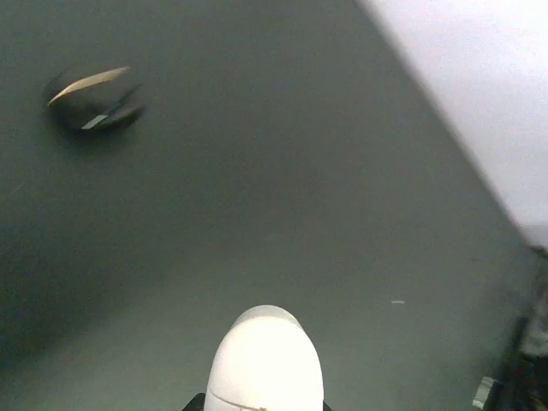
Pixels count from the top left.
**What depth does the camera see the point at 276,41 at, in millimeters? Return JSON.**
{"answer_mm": 427}

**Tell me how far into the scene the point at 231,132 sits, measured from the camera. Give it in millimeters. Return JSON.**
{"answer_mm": 315}

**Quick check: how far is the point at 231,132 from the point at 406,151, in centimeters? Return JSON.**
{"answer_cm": 27.6}

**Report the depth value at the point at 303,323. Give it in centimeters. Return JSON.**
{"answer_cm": 27.0}

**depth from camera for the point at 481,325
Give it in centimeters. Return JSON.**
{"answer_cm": 41.3}

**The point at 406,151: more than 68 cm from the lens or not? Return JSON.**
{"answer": false}

